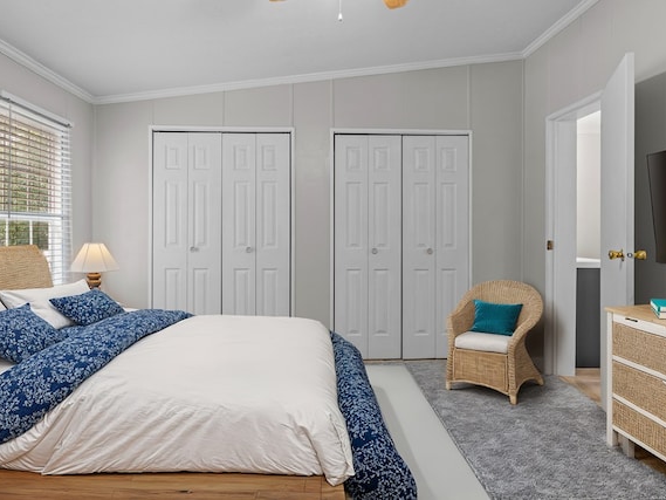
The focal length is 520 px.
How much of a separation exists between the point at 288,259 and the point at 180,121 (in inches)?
63.4

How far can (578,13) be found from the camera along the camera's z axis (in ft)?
12.2

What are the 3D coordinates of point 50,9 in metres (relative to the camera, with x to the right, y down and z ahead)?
(-1.66, -1.41, 3.02)

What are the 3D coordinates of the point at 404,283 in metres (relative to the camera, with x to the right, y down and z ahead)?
(0.66, 0.31, 4.80)

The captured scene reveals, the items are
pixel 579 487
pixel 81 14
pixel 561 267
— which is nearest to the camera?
pixel 579 487

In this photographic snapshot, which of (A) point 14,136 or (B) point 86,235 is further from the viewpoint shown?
(B) point 86,235

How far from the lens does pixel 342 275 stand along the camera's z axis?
4.78 metres

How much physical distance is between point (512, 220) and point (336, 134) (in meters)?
1.79

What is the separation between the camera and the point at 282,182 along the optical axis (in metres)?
4.76

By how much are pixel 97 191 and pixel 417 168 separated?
9.71 ft

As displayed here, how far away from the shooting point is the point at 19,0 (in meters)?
2.87

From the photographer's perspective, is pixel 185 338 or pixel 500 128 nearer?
pixel 185 338

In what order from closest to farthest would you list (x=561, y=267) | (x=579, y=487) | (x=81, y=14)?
(x=579, y=487), (x=81, y=14), (x=561, y=267)

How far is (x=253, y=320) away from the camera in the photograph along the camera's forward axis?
128 inches

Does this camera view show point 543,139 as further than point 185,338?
Yes

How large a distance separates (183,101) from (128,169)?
2.65ft

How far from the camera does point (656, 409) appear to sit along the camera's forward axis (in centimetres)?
238

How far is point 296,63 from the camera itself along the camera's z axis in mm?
4398

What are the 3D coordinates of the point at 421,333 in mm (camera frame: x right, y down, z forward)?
(825, 771, 4821)

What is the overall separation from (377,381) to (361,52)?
2.66 metres

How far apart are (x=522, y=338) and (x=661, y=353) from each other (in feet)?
4.39

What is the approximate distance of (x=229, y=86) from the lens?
186 inches

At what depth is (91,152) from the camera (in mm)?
4730
